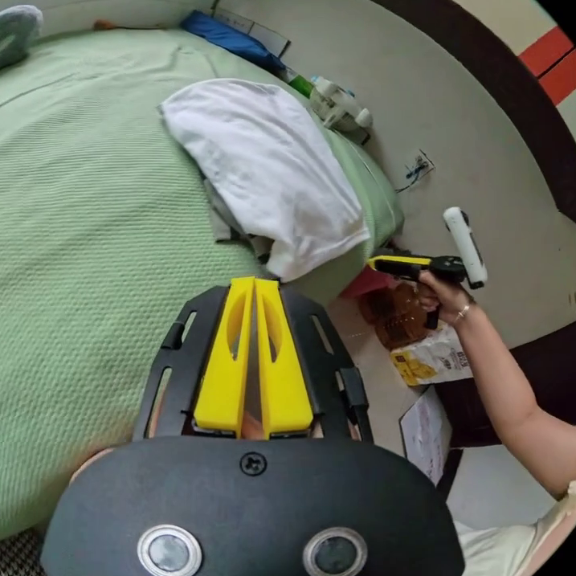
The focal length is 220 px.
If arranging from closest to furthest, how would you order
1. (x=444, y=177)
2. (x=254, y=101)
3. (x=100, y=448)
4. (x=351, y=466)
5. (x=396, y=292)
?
(x=351, y=466) < (x=100, y=448) < (x=254, y=101) < (x=444, y=177) < (x=396, y=292)

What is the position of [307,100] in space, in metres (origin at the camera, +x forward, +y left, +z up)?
(0.783, -0.110, 0.809)

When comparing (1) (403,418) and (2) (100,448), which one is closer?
(2) (100,448)

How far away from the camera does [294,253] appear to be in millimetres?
293

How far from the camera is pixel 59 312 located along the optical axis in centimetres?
14.9

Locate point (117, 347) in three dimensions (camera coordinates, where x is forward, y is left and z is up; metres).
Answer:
(0.175, 0.166, -0.059)

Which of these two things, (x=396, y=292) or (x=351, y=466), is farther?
(x=396, y=292)

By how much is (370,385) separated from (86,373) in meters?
1.192

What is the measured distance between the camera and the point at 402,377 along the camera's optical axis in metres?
1.246

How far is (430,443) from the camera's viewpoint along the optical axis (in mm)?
1209

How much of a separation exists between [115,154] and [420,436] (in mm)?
1885

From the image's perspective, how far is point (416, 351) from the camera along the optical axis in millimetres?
1123

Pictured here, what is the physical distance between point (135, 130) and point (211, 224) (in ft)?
0.767

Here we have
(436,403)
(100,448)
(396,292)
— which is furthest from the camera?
(436,403)

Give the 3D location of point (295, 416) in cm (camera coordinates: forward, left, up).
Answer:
(6.4, -0.3, -4.0)

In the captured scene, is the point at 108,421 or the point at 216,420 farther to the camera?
the point at 108,421

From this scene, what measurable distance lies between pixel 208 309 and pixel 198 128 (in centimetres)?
33.0

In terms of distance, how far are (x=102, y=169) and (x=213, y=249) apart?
0.673 feet

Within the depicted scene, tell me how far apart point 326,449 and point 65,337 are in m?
0.247

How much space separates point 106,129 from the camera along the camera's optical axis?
0.773 ft

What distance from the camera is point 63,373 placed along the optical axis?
0.132 metres

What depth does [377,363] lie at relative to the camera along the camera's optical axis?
1.153 meters

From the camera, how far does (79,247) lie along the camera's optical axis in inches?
7.06
